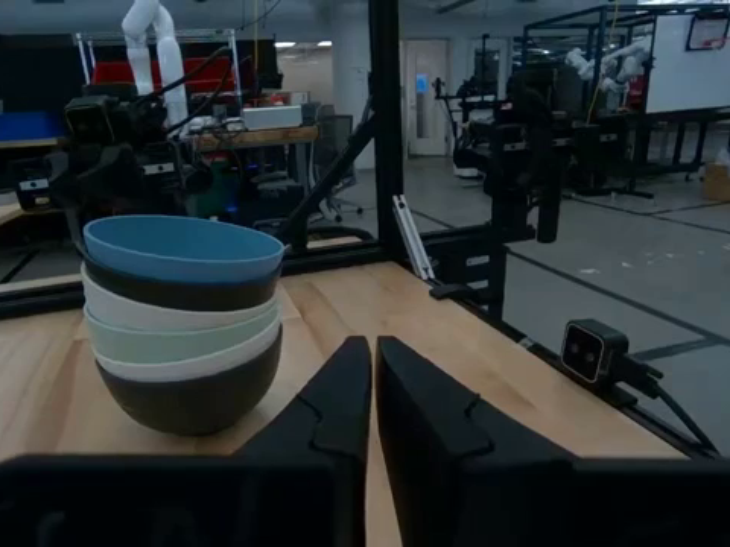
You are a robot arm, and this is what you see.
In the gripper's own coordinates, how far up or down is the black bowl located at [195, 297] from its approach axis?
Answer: 3 in down
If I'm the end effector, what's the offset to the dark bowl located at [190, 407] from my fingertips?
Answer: 5 in to the left; 6 in down; 8 in forward
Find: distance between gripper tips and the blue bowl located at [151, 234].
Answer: 14 in
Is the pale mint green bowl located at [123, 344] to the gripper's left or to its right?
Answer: left
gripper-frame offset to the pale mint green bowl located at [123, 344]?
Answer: 6 in to the left; 4 in down; 8 in forward
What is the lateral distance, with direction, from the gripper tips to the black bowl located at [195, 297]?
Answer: 4 in to the left
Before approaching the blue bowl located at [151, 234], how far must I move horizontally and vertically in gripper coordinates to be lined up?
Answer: 7 in to the left; 2 in down
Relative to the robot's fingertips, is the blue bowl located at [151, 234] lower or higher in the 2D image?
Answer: higher
